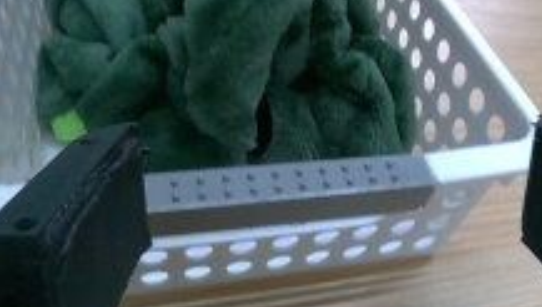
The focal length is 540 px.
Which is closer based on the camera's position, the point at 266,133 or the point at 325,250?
the point at 325,250

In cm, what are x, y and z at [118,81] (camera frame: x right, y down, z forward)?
(-5.7, -2.7, 20.3)

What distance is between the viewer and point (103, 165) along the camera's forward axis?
3.26 inches

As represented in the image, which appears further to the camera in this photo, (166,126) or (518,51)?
(518,51)

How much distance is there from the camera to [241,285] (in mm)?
204

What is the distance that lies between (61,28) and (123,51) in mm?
69

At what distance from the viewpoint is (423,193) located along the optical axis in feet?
0.486

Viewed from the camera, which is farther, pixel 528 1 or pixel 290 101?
pixel 528 1

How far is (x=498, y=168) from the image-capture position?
0.152 meters

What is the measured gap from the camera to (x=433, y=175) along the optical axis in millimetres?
148

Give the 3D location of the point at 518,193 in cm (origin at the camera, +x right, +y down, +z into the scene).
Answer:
(11.4, 1.8, 24.8)

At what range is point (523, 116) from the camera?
0.557 ft

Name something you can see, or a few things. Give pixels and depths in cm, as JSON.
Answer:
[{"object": "crumpled dark green plush cloth", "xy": [233, 38], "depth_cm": 17.3}, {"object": "white perforated basket", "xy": [468, 93], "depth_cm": 19.6}]

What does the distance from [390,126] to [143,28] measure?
0.114 meters

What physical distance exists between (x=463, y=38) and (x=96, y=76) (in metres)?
0.140

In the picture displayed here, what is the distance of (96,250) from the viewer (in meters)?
0.078

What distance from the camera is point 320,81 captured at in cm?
22.3

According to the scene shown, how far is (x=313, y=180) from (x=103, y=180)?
7.0 centimetres
